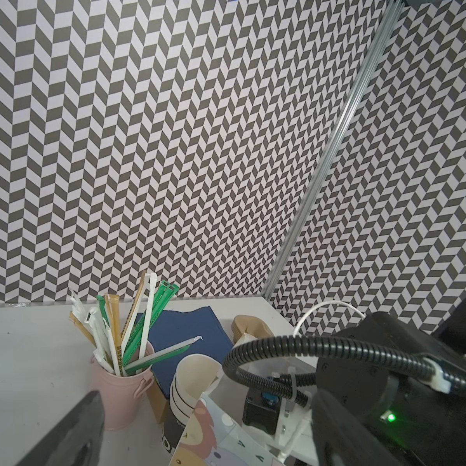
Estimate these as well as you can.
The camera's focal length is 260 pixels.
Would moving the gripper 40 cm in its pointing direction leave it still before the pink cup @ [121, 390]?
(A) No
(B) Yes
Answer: A
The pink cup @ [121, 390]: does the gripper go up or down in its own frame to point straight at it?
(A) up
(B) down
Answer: B
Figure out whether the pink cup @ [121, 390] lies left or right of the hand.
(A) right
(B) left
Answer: B
